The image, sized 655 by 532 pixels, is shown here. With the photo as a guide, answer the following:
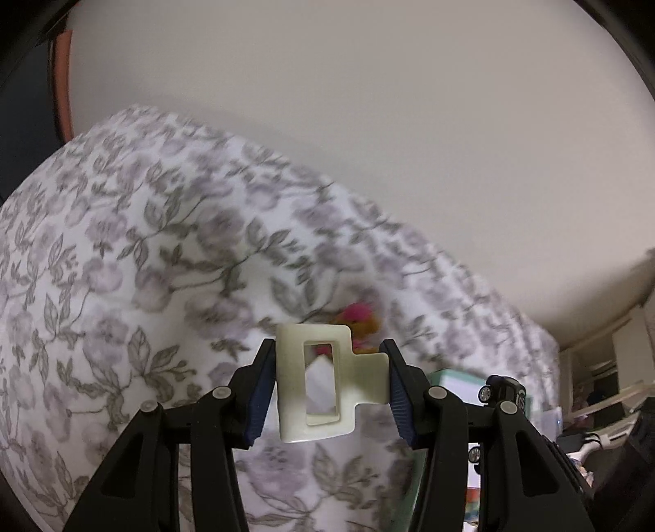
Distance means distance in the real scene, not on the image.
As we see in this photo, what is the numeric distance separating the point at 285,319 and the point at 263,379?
17.5cm

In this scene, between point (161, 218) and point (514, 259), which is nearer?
point (161, 218)

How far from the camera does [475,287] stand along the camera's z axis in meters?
0.394

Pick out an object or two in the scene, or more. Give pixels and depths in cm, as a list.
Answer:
- white charger block (319, 381): 20.3 cm
- car (502, 391): 12.3 cm
- floral blanket (143, 287): 22.0 cm

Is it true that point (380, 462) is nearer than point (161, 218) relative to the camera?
Yes

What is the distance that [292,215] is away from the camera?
13.22 inches

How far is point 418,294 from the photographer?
1.111 feet

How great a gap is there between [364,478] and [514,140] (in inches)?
18.62

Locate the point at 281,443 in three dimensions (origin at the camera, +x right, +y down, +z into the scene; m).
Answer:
(-0.042, 0.150, 0.196)

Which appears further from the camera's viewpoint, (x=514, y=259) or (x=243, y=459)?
(x=514, y=259)

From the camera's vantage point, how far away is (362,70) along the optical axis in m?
0.268

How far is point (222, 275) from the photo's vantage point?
0.261m

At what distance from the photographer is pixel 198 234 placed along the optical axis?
10.81 inches

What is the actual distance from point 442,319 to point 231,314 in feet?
0.909

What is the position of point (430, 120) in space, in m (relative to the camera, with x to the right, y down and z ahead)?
(0.150, -0.234, 0.287)

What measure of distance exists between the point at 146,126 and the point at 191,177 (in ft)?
0.781

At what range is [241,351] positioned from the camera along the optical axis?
228 millimetres

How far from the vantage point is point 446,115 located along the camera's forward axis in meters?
0.272
